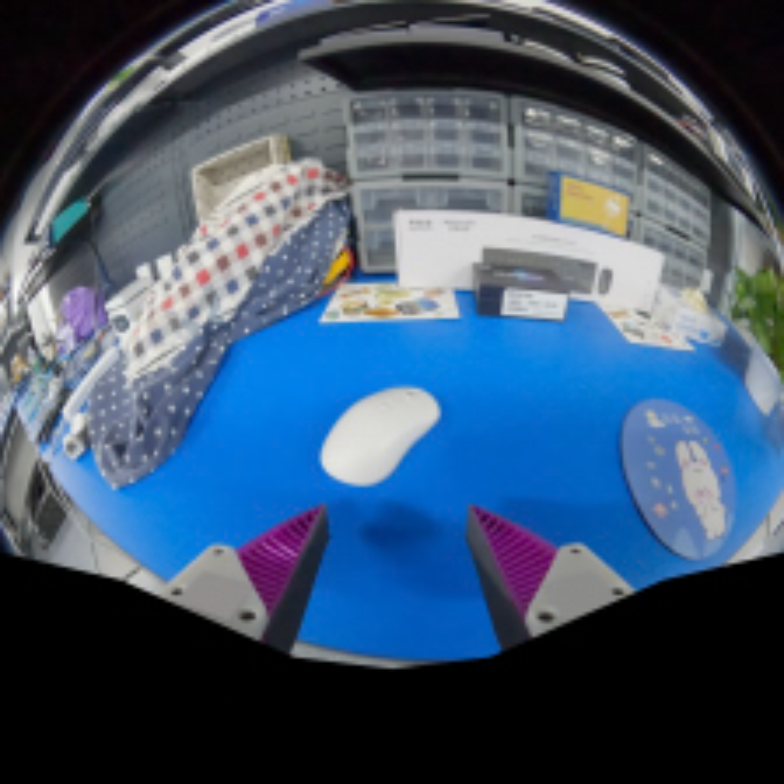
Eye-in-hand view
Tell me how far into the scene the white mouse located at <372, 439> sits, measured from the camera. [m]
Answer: 0.242
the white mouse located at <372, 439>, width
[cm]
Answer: 5.6
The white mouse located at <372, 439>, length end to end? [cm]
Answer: 10.3
